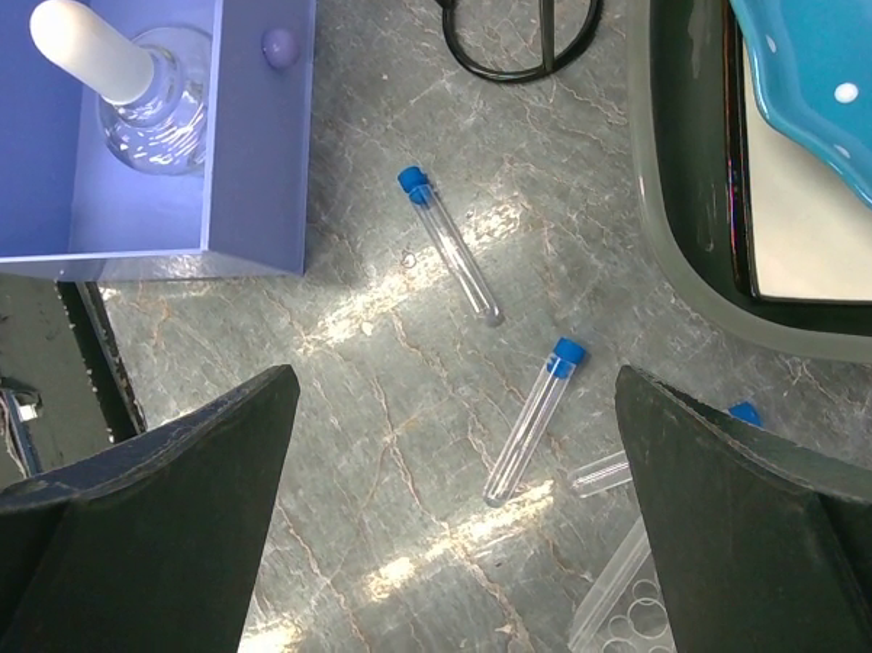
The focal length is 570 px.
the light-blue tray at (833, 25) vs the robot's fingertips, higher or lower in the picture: higher
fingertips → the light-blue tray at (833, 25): 7.6 in
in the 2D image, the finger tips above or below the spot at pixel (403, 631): above
